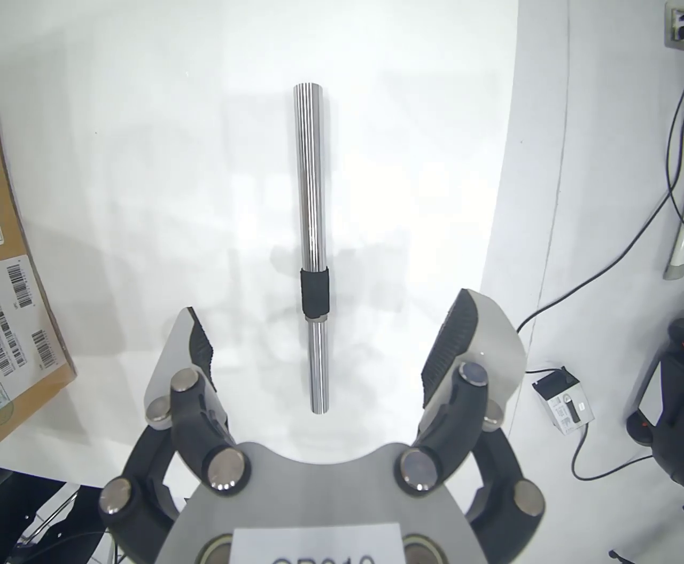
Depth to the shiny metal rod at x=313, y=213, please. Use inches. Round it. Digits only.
7
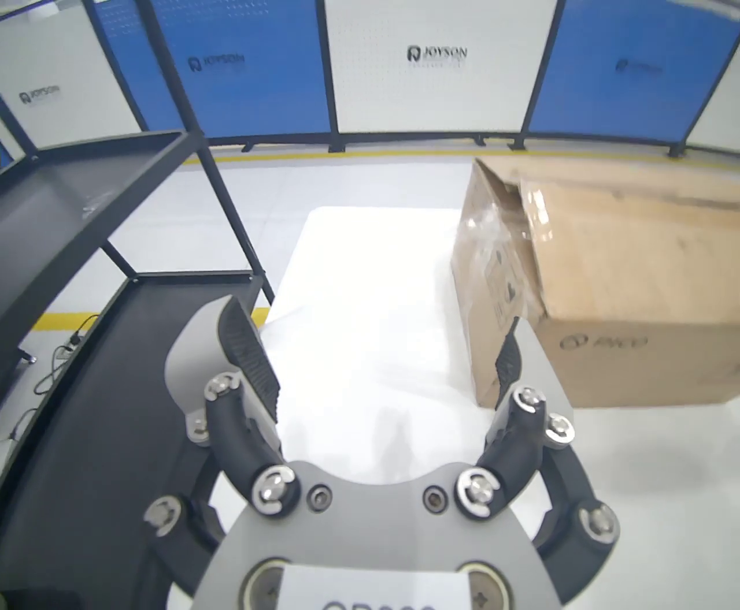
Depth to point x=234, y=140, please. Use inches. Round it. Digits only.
84
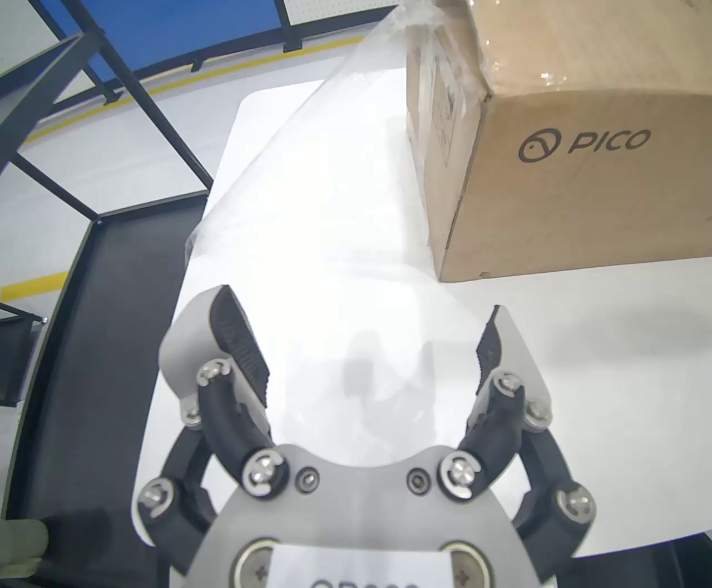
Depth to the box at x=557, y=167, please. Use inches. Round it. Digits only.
5
